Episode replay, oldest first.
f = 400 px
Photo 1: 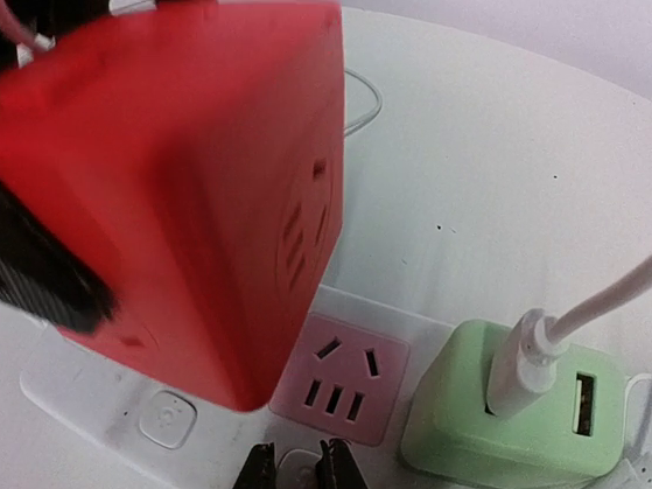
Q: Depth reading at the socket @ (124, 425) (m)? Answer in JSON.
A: {"answer_m": 0.10}
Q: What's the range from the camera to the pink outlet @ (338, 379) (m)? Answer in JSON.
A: {"answer_m": 0.11}
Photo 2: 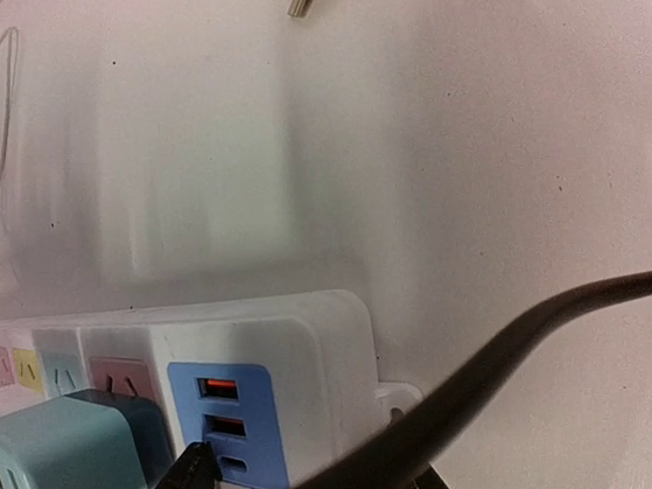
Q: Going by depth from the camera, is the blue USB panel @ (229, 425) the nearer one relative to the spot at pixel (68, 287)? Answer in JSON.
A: {"answer": true}
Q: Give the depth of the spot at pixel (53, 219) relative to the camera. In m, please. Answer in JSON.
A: {"answer_m": 0.18}
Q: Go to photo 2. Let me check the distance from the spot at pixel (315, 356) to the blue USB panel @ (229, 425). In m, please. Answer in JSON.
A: {"answer_m": 0.03}
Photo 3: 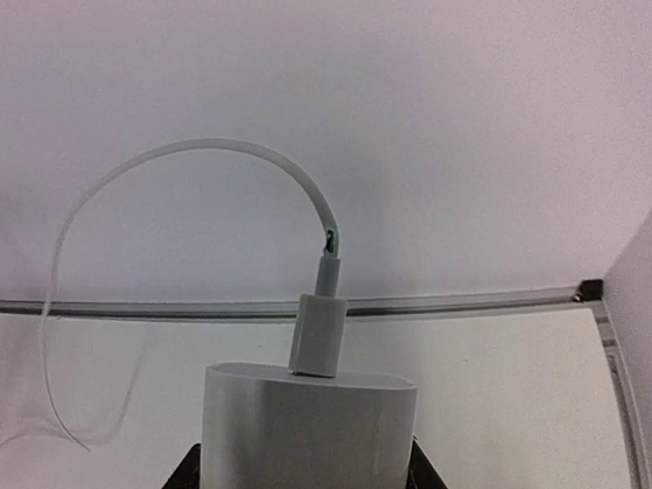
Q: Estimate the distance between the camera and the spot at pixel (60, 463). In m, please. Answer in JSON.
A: {"answer_m": 0.30}
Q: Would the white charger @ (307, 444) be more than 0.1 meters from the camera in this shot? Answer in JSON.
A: {"answer": false}
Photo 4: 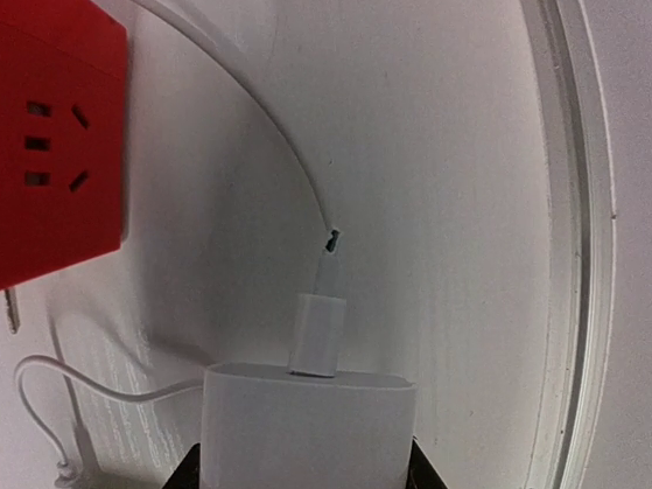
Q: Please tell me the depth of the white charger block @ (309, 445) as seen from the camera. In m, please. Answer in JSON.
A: {"answer_m": 0.07}
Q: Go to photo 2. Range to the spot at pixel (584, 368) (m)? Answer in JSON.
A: {"answer_m": 0.08}
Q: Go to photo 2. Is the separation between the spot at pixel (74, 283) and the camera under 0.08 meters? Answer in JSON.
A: {"answer": false}
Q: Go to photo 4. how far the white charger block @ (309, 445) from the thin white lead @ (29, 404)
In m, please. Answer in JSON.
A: {"answer_m": 0.11}
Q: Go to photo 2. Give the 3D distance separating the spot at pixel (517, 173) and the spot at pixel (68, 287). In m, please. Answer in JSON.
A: {"answer_m": 0.20}
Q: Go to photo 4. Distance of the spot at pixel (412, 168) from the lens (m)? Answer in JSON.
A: {"answer_m": 0.10}
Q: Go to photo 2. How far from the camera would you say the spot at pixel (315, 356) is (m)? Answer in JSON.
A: {"answer_m": 0.08}
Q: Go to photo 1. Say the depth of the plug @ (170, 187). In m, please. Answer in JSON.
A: {"answer_m": 0.03}
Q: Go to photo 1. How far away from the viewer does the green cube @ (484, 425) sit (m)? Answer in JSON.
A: {"answer_m": 0.06}
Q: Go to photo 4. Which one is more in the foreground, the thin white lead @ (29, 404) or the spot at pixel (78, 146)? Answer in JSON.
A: {"answer": "spot at pixel (78, 146)"}
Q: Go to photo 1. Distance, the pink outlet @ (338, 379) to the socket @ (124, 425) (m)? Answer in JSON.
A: {"answer_m": 0.06}
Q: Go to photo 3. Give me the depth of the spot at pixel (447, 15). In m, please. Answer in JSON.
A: {"answer_m": 0.19}
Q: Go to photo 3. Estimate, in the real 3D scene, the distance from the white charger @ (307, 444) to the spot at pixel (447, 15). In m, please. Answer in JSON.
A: {"answer_m": 0.22}
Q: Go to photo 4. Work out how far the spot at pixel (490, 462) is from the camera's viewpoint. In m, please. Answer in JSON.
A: {"answer_m": 0.11}
